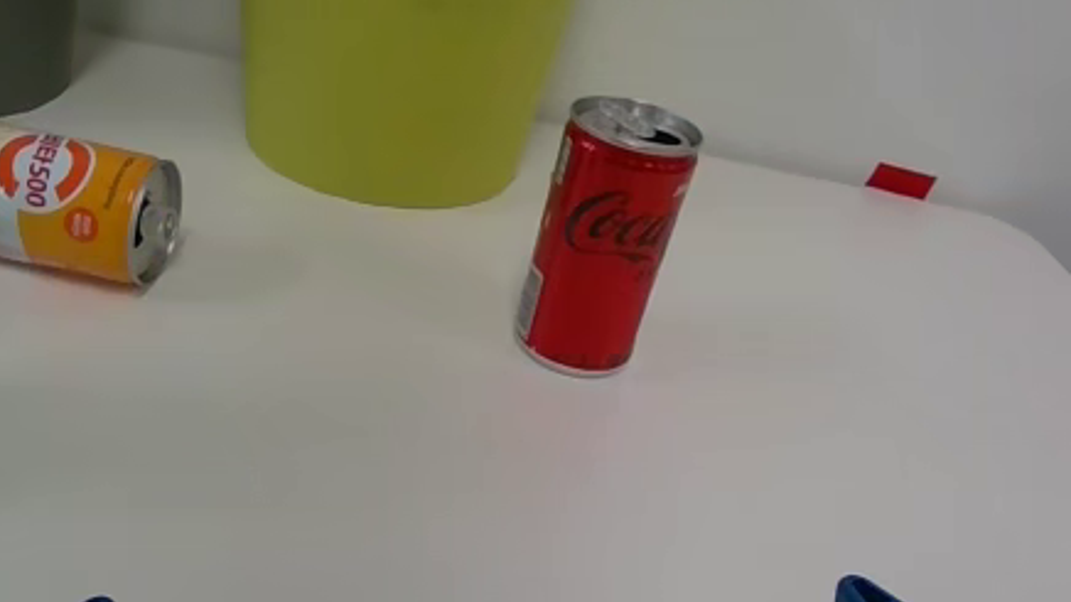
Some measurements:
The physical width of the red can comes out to 4.8 cm.
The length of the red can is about 11.2 cm.
